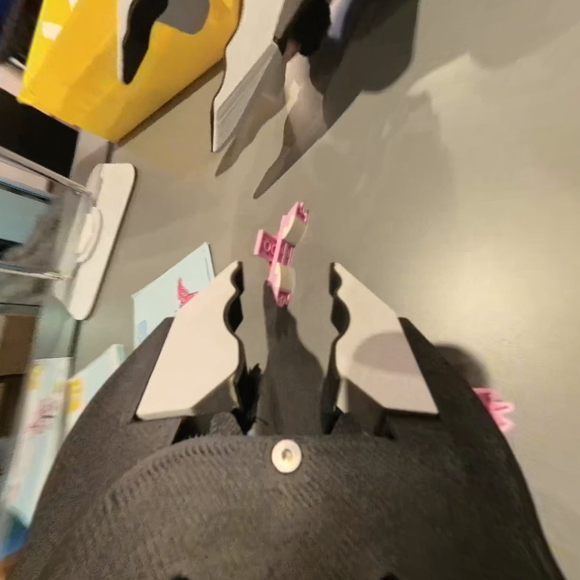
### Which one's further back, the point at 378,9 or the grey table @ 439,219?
the point at 378,9

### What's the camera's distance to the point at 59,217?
2786 millimeters

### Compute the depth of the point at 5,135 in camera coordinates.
1805 millimeters

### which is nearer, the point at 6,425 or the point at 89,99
the point at 89,99

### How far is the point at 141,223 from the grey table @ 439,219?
314 millimeters

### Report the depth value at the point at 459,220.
124 millimeters

